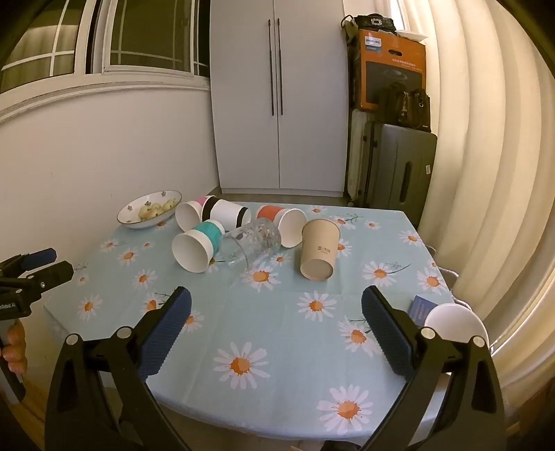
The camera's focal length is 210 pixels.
Input: I want the one farther from the camera, pixel (287,254) or pixel (208,346).
1. pixel (287,254)
2. pixel (208,346)
Output: 1
Input: Calculate the distance from pixel (221,99) to pixel (122,202).
1. 178 cm
2. 107 cm
3. 294 cm
Output: 2
Input: Which would the camera see as farther away: pixel (135,234) or pixel (327,192)?
1. pixel (327,192)
2. pixel (135,234)
Output: 1
